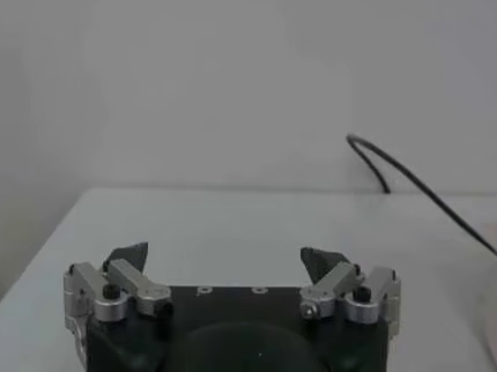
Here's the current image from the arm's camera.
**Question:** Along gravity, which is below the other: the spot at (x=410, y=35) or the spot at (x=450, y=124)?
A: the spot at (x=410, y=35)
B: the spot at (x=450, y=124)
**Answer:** B

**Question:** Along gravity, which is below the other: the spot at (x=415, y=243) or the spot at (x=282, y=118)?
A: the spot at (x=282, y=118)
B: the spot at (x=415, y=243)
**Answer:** B

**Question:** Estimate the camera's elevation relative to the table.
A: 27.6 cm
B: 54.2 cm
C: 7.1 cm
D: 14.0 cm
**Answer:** A

